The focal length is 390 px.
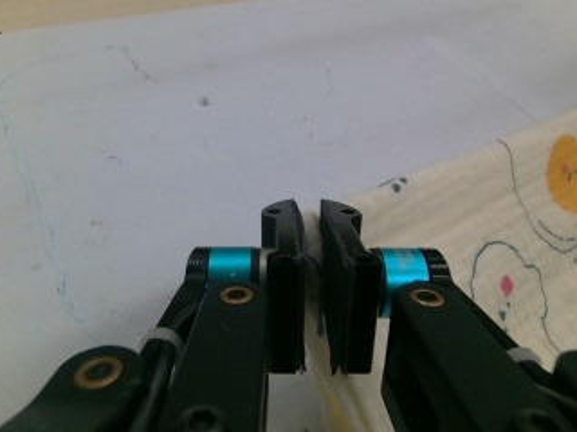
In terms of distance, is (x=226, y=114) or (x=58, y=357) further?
(x=226, y=114)

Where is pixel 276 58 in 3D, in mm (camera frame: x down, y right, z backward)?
(-98, -8, -242)

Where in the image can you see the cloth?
(462,224)

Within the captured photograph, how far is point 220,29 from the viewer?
251 millimetres

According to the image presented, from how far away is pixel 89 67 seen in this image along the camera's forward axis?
20.3 centimetres

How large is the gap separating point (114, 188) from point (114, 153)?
0.020 meters

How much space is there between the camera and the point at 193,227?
156 mm

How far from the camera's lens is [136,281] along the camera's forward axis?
137 mm

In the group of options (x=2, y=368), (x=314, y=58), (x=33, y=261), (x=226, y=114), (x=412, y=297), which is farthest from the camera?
(x=314, y=58)

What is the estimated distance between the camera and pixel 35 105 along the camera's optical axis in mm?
179

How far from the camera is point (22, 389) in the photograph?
11.0 cm

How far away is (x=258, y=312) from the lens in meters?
0.066

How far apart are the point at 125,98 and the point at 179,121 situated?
32 millimetres

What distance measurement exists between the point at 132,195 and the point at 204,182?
1.22 inches

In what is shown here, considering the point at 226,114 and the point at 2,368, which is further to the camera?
the point at 226,114

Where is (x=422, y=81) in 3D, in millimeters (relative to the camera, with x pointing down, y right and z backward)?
(-88, 88, -260)

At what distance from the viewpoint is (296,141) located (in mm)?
200

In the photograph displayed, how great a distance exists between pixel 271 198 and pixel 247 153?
29 millimetres
